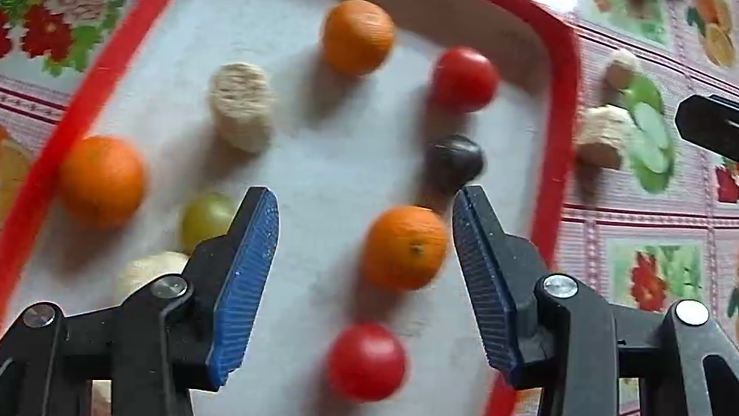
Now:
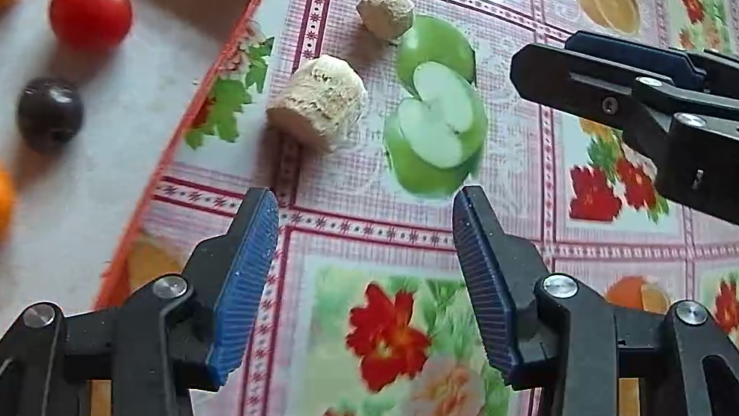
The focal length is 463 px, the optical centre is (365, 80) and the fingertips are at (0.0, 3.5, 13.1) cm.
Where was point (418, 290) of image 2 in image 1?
[657, 253]
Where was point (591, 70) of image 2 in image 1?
out of view
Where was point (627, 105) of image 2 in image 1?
out of view
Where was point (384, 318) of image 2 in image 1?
[645, 274]
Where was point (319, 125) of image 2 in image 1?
[620, 153]
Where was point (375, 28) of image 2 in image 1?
[614, 82]
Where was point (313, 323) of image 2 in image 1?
[615, 281]
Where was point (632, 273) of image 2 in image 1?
out of view
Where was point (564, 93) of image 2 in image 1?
[724, 133]
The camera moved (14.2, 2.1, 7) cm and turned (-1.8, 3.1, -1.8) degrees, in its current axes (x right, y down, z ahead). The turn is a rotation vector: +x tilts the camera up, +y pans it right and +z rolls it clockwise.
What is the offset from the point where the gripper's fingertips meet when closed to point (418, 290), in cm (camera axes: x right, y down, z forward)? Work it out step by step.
Match in image 1: (657, 253)
Lens distortion: too large to triangulate
Estimated depth ≈ 16.9 cm
Right of the camera ≈ 2.1 cm
Down from the camera ≈ 8.3 cm
Offset = (right, down, depth) - fingertips = (2.1, 8.3, 16.9) - (0.0, 3.5, 13.1) = (2.1, 4.8, 3.8) cm
Between the fingers? no
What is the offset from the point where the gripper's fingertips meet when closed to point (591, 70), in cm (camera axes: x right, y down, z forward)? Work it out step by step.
Match in image 1: out of view, so can't triangulate
Estimated depth ≈ 12.9 cm
Right of the camera ≈ 6.9 cm
Down from the camera ≈ -0.3 cm
Offset = (right, down, depth) - fingertips = (6.9, -0.3, 12.9) - (0.0, 3.5, 13.1) = (6.9, -3.8, -0.2) cm
Between the fingers? no
